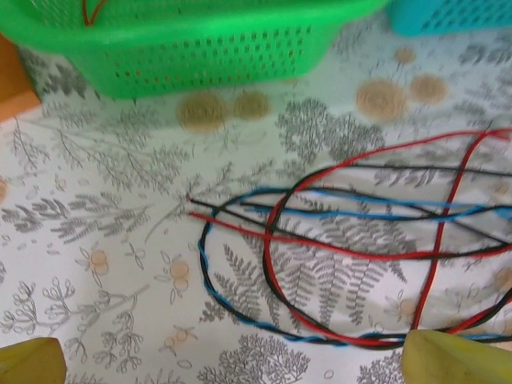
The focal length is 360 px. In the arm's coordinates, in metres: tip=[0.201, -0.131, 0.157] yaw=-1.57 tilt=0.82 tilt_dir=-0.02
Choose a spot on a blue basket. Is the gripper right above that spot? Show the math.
Blue basket: pixel (412, 17)
Spot straight below the gripper: (226, 356)
Offset right in the image ~ 0.151 m
Offset up in the image ~ 0.250 m
Image right, in the arm's axes = (cos(yaw), sin(yaw)) = (cos(-1.57), sin(-1.57)) = (0.001, -1.000)
Image up, in the arm's axes = (-sin(yaw), cos(yaw)) = (1.000, 0.001)
Move = offset right * image right + offset up * image up = 0.151 * (0.001, -1.000) + 0.250 * (1.000, 0.001) = (0.250, -0.151) m
Goal = tip + move = (0.201, -0.131) + (0.250, -0.151) = (0.451, -0.282) m
Distance to move = sqrt(0.250**2 + (-0.151)**2) = 0.292 m
Lined up (within 0.02 m)? 0.292 >= 0.02, so no
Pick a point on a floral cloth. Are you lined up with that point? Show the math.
Floral cloth: pixel (63, 236)
Spot straight below the gripper: (226, 356)
Offset right in the image ~ -0.116 m
Offset up in the image ~ 0.081 m
Image right, in the arm's axes = (cos(yaw), sin(yaw)) = (cos(-1.57), sin(-1.57)) = (0.001, -1.000)
Image up, in the arm's axes = (-sin(yaw), cos(yaw)) = (1.000, 0.001)
Move = offset right * image right + offset up * image up = -0.116 * (0.001, -1.000) + 0.081 * (1.000, 0.001) = (0.081, 0.116) m
Goal = tip + move = (0.201, -0.131) + (0.081, 0.116) = (0.282, -0.015) m
Distance to move = sqrt(0.081**2 + 0.116**2) = 0.141 m
Lined up (within 0.02 m)? 0.141 >= 0.02, so no
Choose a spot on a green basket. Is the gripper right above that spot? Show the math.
Green basket: pixel (118, 62)
Spot straight below the gripper: (226, 356)
Offset right in the image ~ -0.071 m
Offset up in the image ~ 0.183 m
Image right, in the arm's axes = (cos(yaw), sin(yaw)) = (cos(-1.57), sin(-1.57)) = (0.001, -1.000)
Image up, in the arm's axes = (-sin(yaw), cos(yaw)) = (1.000, 0.001)
Move = offset right * image right + offset up * image up = -0.071 * (0.001, -1.000) + 0.183 * (1.000, 0.001) = (0.183, 0.071) m
Goal = tip + move = (0.201, -0.131) + (0.183, 0.071) = (0.384, -0.060) m
Distance to move = sqrt(0.183**2 + 0.071**2) = 0.196 m
Lined up (within 0.02 m)? 0.196 >= 0.02, so no
